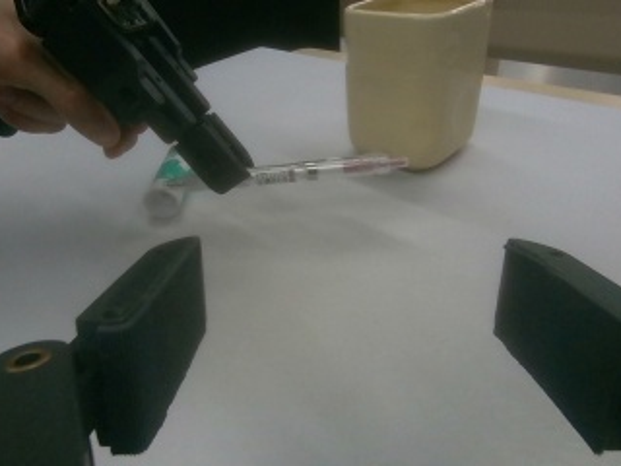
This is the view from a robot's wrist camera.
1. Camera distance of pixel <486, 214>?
It's 27.6 cm away.
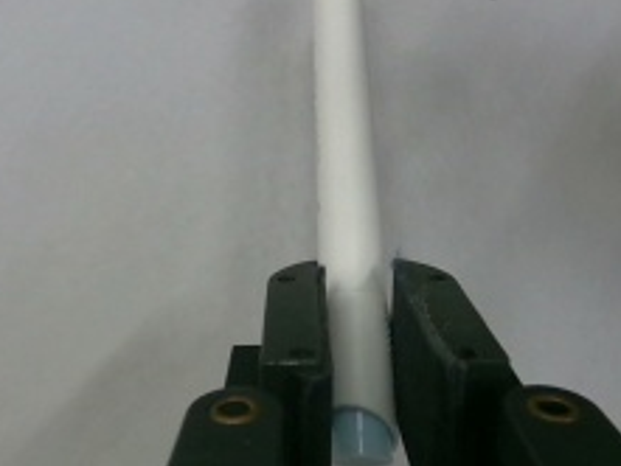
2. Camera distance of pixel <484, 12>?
It's 21.8 cm away.
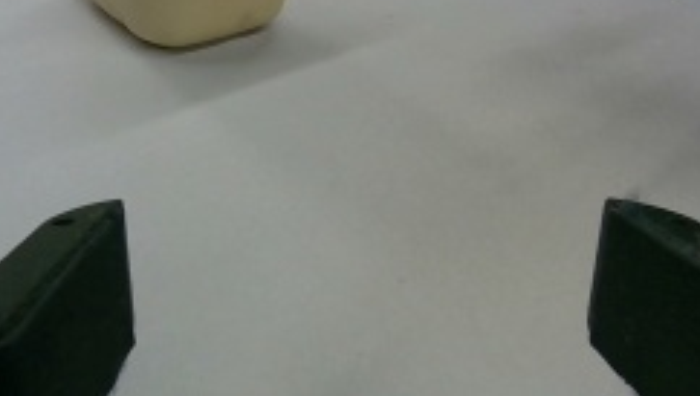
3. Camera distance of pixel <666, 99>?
It's 35.8 cm away.
